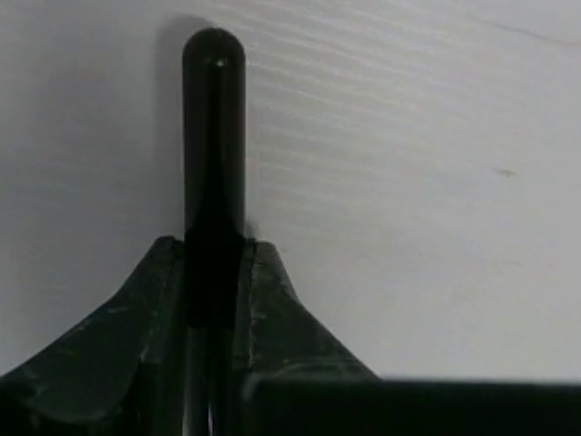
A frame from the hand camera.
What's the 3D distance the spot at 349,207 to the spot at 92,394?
8.8 cm

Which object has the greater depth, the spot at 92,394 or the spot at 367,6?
the spot at 367,6

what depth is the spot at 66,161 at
13.9 cm

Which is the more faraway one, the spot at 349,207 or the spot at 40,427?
the spot at 349,207

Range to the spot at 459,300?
16.9 cm

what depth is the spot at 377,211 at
15.4 cm

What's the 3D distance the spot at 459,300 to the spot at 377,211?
3.2 cm

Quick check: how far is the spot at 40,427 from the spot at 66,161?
10.4 cm

